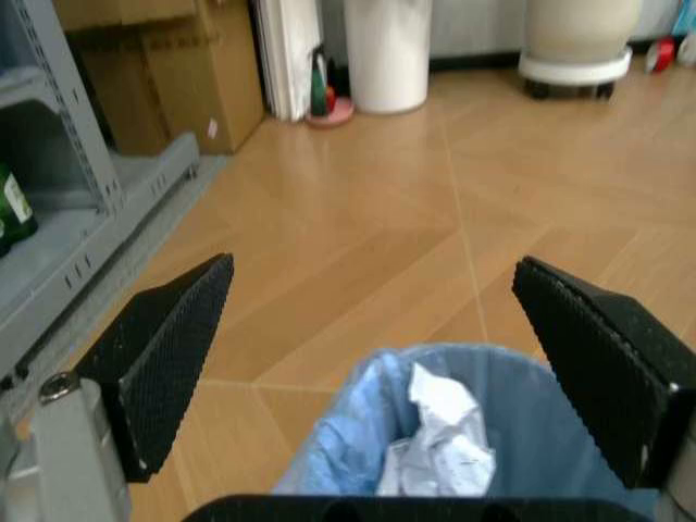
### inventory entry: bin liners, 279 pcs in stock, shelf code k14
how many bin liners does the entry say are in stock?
279 pcs

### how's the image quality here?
a bit soft and grainy

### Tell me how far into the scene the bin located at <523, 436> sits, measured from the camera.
Roughly 28.8 cm from the viewpoint.

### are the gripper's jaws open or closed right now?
wide open

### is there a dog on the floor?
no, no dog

